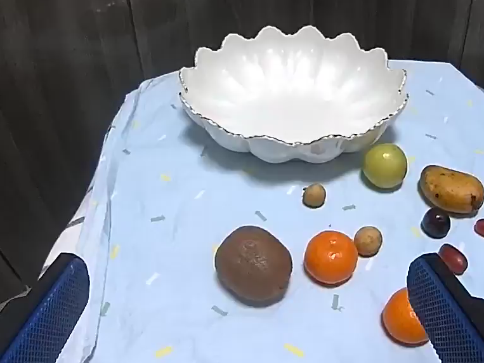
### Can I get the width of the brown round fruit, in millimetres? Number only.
63

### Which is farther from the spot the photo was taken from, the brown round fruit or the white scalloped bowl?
white scalloped bowl

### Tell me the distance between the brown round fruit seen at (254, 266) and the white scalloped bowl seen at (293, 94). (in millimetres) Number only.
319

